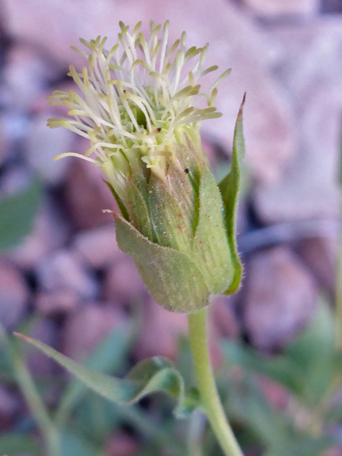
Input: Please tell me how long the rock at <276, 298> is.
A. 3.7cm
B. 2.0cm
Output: B
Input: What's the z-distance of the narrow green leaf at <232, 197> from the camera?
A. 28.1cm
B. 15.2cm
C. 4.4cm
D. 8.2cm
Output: C
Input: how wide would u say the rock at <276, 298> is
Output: 1.4cm.
